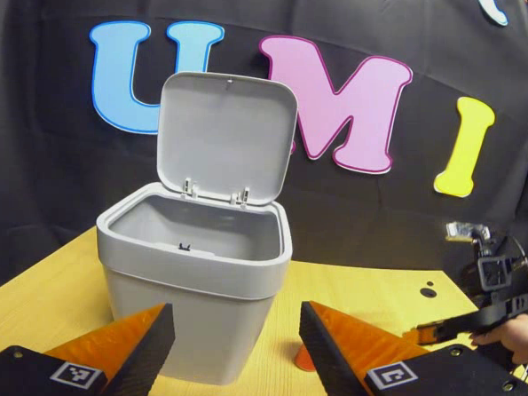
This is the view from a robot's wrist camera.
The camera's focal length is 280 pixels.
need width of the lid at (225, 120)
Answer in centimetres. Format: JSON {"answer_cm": 20.0}
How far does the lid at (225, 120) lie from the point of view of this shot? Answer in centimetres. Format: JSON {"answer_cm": 39.6}
